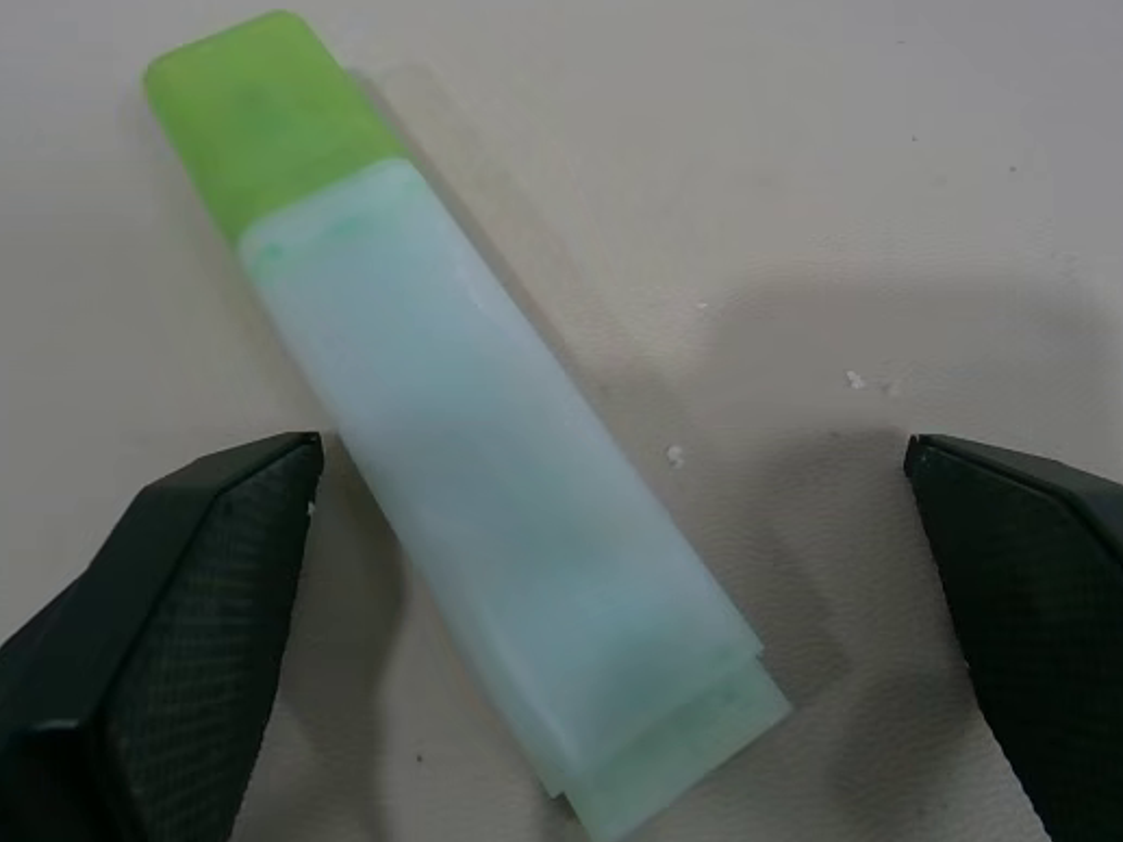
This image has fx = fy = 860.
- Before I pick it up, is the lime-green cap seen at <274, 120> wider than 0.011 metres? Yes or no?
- yes
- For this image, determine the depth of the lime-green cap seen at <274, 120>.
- Estimated at 106 millimetres.
